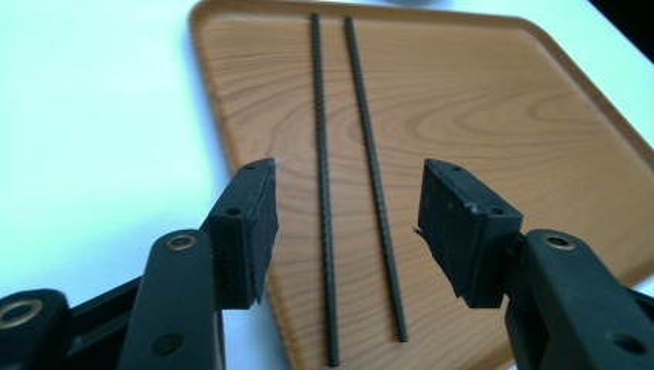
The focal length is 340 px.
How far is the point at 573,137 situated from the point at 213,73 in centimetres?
30.5

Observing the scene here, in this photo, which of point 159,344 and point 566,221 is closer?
point 159,344

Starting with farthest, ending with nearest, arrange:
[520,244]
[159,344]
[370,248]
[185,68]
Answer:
[185,68] → [370,248] → [520,244] → [159,344]

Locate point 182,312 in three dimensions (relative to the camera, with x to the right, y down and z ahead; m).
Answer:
(-0.024, 0.021, 0.054)

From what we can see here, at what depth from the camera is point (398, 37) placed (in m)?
0.284

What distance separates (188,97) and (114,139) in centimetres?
4.5

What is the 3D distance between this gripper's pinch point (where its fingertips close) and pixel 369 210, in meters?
0.076

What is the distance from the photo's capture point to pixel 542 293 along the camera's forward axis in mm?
62

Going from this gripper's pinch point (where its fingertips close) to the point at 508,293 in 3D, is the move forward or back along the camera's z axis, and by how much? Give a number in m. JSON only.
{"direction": "back", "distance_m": 0.037}

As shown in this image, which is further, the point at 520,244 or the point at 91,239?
the point at 91,239

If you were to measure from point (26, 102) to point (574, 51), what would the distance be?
1.717 ft

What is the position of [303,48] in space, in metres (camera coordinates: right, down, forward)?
(-0.017, -0.097, 0.236)

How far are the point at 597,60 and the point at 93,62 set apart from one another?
52.8cm

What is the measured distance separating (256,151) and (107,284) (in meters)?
0.091

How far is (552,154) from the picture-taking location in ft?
0.897

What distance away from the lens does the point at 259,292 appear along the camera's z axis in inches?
3.33

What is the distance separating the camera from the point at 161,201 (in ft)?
0.509

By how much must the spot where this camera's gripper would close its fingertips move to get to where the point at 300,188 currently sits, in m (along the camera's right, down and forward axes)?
(-0.024, -0.006, 0.067)

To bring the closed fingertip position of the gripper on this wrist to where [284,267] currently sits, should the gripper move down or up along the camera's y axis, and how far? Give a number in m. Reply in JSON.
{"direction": "down", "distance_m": 0.031}

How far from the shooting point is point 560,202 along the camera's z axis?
0.247 metres

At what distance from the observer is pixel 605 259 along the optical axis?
23.2 cm

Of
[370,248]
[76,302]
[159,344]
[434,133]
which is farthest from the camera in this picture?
[434,133]

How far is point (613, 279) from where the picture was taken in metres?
0.061

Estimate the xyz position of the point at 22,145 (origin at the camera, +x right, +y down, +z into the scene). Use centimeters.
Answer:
(-13.5, -1.8, 14.7)

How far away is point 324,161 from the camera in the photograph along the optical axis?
192 mm

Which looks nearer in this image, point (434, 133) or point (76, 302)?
point (76, 302)

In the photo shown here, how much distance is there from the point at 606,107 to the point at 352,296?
348 mm
